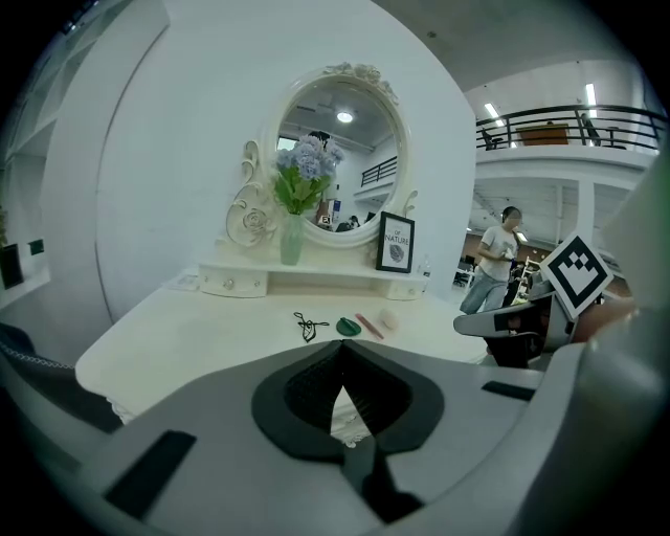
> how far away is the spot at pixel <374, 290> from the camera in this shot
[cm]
59.4 cm
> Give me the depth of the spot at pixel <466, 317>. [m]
0.160 m
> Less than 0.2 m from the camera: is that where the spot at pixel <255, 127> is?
no
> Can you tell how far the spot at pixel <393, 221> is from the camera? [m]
0.536 m
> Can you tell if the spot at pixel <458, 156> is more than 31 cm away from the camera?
yes
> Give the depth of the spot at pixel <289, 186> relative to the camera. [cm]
31.2 cm
